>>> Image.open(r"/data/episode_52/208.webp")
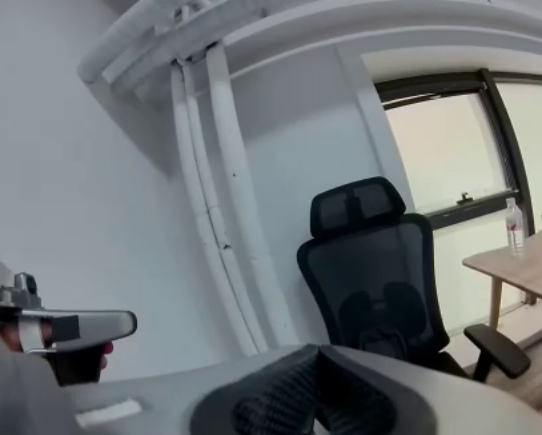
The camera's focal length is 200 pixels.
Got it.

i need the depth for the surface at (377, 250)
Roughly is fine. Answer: 66 cm
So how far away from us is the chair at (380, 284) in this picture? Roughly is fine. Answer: 63 cm
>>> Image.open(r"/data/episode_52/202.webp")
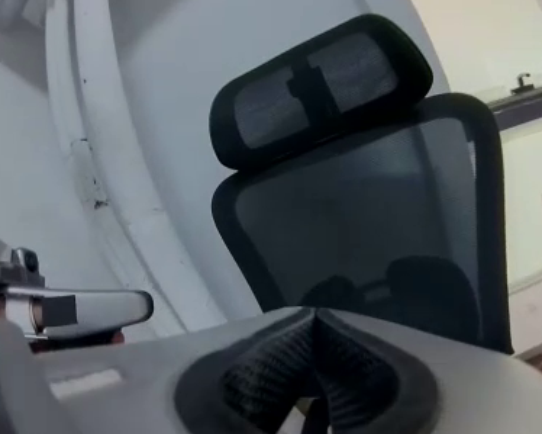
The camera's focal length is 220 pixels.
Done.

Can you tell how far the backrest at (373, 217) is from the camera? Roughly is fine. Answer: 32 cm
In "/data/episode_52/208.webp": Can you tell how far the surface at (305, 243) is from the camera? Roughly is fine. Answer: 78 cm
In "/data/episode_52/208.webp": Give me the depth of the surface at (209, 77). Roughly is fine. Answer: 82 cm
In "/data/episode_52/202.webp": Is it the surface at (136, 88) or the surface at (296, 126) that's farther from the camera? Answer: the surface at (136, 88)
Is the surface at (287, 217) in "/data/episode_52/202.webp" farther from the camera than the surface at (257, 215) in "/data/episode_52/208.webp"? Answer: no
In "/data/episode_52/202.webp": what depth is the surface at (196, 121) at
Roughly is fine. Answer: 55 cm
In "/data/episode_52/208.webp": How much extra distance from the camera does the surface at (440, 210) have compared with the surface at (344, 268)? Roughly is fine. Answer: 24 cm
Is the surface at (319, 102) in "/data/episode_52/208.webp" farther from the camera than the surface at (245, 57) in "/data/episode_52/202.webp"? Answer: yes
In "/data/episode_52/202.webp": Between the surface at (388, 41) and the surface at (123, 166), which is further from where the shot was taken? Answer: the surface at (123, 166)
